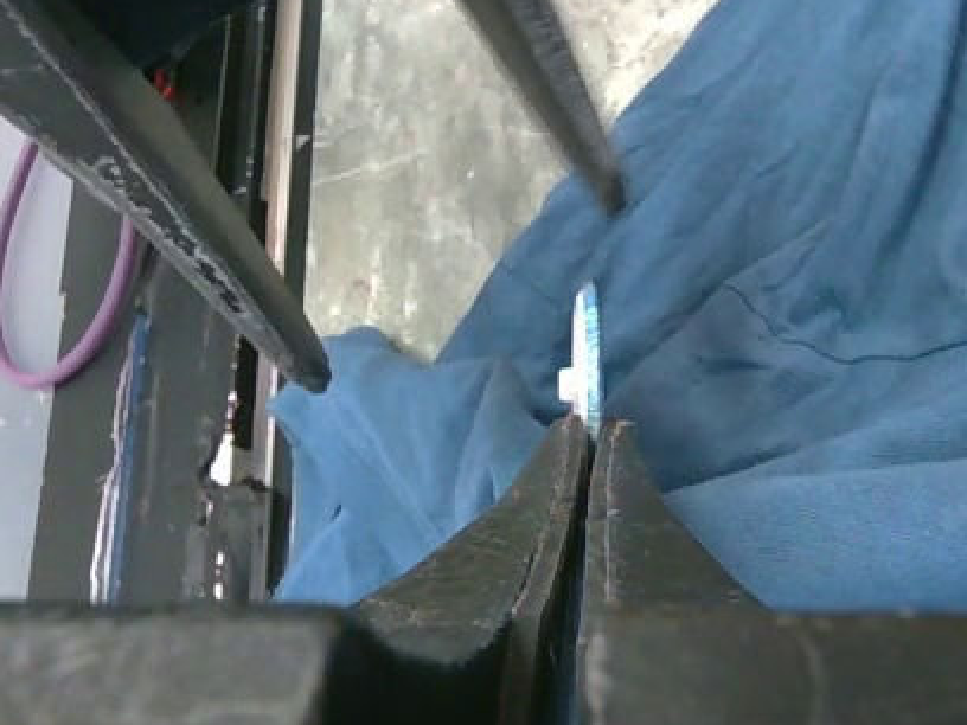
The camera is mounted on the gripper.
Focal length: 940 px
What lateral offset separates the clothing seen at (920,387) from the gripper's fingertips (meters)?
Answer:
right: 0.073 meters
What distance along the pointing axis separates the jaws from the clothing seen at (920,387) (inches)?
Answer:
1.8 inches
